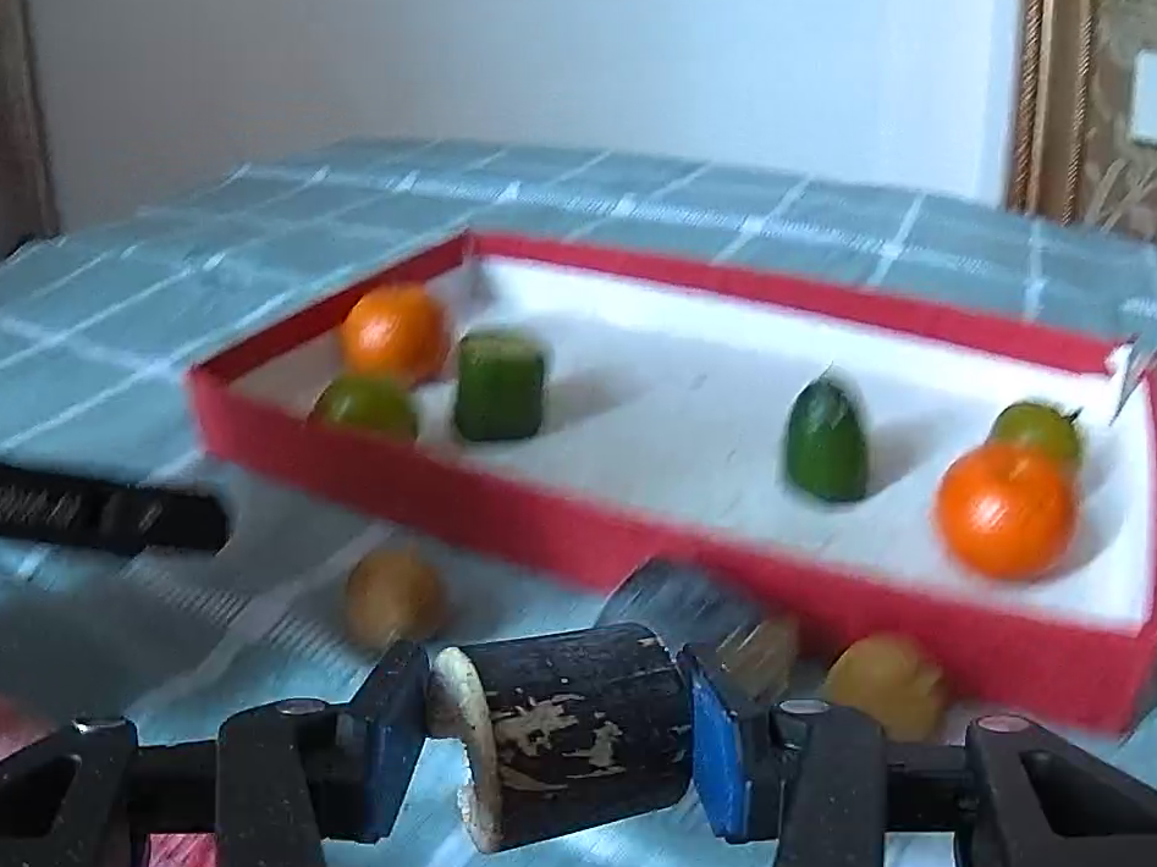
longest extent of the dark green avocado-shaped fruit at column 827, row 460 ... 1.6 in
